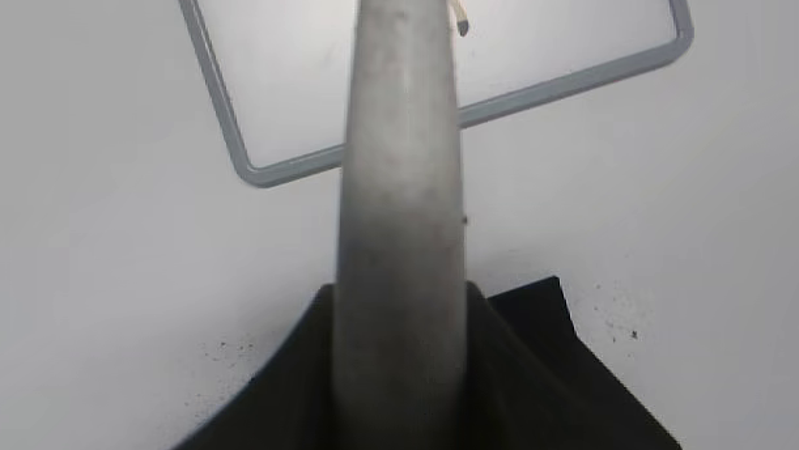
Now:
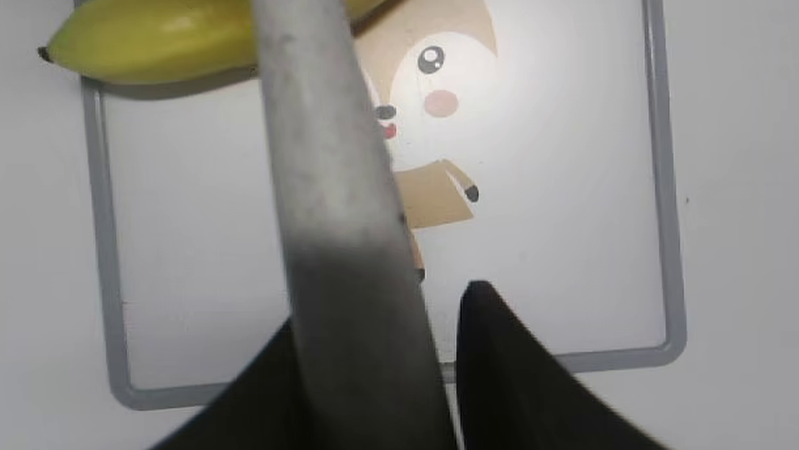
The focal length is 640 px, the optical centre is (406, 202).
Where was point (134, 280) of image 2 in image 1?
[231, 77]
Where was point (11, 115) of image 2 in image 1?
out of view
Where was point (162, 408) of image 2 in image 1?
[278, 177]
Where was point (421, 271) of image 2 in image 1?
[465, 23]
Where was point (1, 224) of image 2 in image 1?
[111, 53]
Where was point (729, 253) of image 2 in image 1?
out of view
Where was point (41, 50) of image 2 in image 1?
out of view
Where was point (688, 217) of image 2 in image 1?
out of view
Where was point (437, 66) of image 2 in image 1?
out of view
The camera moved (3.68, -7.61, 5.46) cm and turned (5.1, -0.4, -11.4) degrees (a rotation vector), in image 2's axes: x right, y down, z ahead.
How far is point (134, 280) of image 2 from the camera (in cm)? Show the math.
Same point in image 1: (231, 77)
Lens distortion: small
Corrected for the turn = (231, 77) rotated by (-5.1, 0.4, 11.4) degrees = (260, 104)
Shift in y = 104 - 280 = -176 px
Pixels from centre = 104 - 202 = -98 px
Depth = (focal length * move down - pixels from centre * move ahead) / shift = (640 * (-7.61) - (-98) * 5.46) / (-176) = (-4870.4 - (-535.08)) / (-176) = -4335.32 / (-176) = 24.6 cm
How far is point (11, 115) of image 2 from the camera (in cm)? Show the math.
Same point in image 1: out of view, so can't triangulate
Depth by eye: about 25.1 cm
